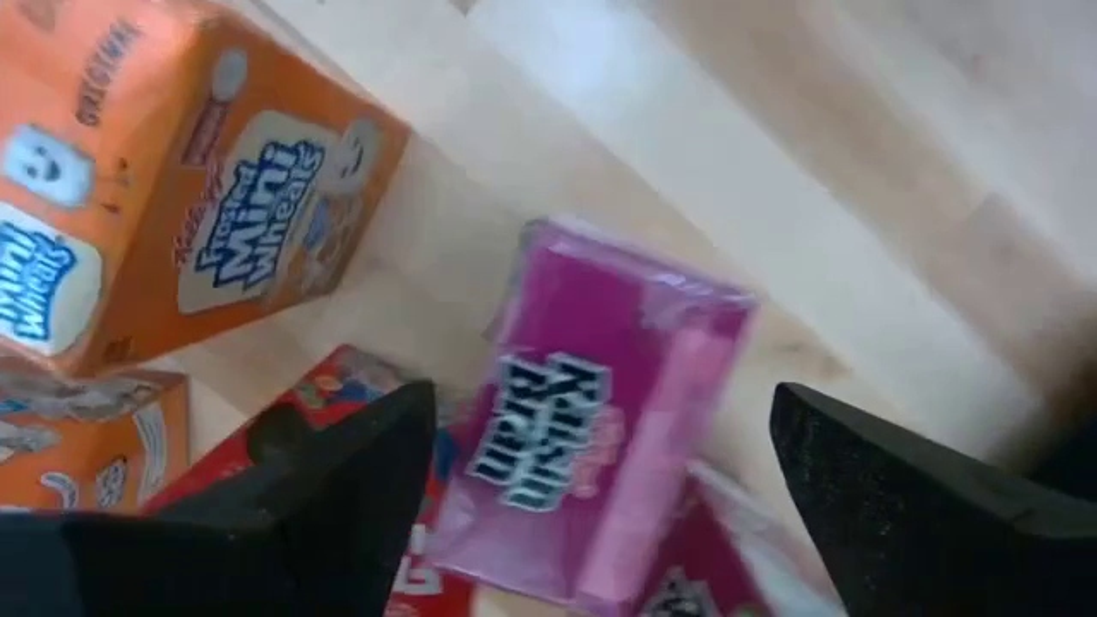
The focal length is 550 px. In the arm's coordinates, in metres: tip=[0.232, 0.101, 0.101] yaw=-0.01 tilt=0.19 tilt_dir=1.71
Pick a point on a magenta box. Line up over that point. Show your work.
Magenta box: at (619, 340)
Going straight down, the gripper lands at: (604, 405)
Error right in the picture ≈ 0.002 m
Error up in the picture ≈ 0.014 m
Picture right, in the arm's axes = (cos(yaw), sin(yaw)) = (cos(-0.01), sin(-0.01)) = (1.000, -0.010)
Picture up, in the arm's axes = (-sin(yaw), cos(yaw)) = (0.010, 1.000)
Move = error right × picture right + error up × picture up = 0.002 × (1.000, -0.010) + 0.014 × (0.010, 1.000) = (0.002, 0.014) m
Target = tip + move = (0.232, 0.101) + (0.002, 0.014) = (0.234, 0.115) m
Distance to move = √(0.002² + 0.014²) = 0.014 m
Already lined up (within 0.02 m)? 0.014 < 0.02, so yes
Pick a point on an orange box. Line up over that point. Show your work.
Orange box: at (199, 161)
Going straight down, the gripper lands at: (604, 405)
Error right in the picture ≈ -0.075 m
Error up in the picture ≈ 0.046 m
Picture right, in the arm's axes = (cos(yaw), sin(yaw)) = (cos(-0.01), sin(-0.01)) = (1.000, -0.010)
Picture up, in the arm's axes = (-sin(yaw), cos(yaw)) = (0.010, 1.000)
Move = error right × picture right + error up × picture up = -0.075 × (1.000, -0.010) + 0.046 × (0.010, 1.000) = (-0.075, 0.047) m
Target = tip + move = (0.232, 0.101) + (-0.075, 0.047) = (0.157, 0.148) m
Distance to move = √((-0.075)² + 0.047²) = 0.089 m
Already lined up (within 0.02 m)? 0.089 ≥ 0.02, so no
